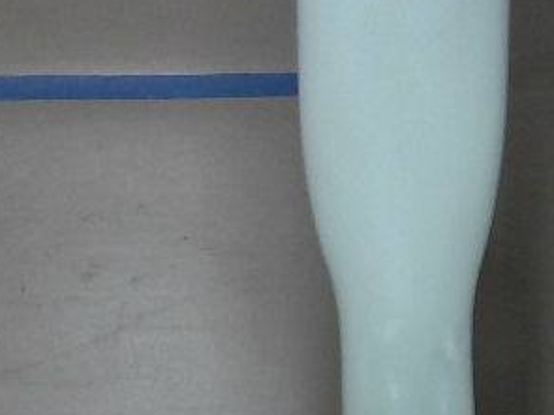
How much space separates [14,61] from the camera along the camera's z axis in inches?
15.45

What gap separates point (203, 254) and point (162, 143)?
0.168 feet

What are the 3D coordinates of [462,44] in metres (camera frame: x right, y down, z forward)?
(0.030, -0.026, 0.140)

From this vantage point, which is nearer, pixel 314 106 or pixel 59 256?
pixel 314 106

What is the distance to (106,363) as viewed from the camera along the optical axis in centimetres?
39.9

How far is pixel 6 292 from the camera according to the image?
0.40m

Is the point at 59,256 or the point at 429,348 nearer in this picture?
the point at 429,348

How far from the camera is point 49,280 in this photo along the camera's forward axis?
0.40 metres

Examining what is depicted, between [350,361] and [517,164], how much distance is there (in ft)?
0.84

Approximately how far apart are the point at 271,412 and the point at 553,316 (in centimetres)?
13.6

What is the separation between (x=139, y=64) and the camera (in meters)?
0.39

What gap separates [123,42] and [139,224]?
78 millimetres

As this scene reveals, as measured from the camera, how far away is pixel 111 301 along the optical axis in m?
0.40

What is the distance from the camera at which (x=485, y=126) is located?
5.60 inches

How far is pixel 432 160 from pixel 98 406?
29.9cm

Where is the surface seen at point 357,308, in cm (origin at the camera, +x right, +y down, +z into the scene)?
(1.3, 1.7, 14.4)

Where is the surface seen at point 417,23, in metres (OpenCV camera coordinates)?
(0.022, -0.029, 0.140)

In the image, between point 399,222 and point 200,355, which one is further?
point 200,355

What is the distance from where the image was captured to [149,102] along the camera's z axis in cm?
38.9

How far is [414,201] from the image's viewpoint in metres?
0.14
